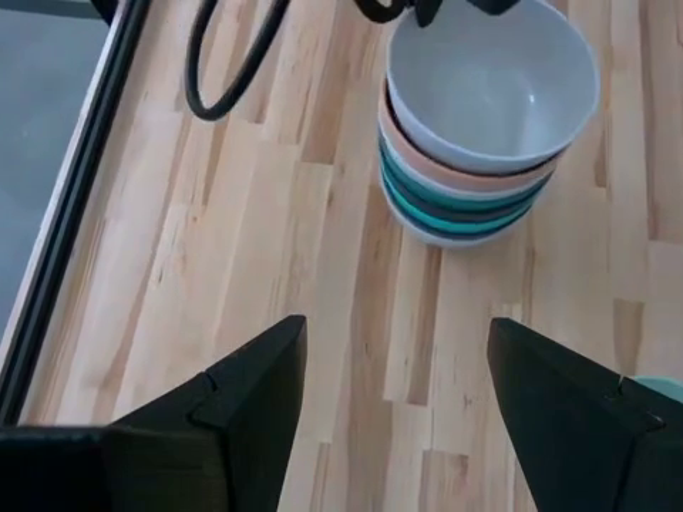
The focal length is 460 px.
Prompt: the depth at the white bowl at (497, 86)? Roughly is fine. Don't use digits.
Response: Fourteen inches

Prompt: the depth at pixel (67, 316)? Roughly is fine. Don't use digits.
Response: Twenty inches

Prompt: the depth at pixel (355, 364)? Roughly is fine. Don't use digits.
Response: Nineteen inches

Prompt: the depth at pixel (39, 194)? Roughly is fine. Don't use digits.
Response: Sixty-one inches

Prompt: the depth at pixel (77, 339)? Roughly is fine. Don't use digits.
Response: Twenty inches

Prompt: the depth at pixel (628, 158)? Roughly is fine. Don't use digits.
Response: Twenty inches

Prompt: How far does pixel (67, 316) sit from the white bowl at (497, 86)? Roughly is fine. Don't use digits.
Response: Nineteen inches

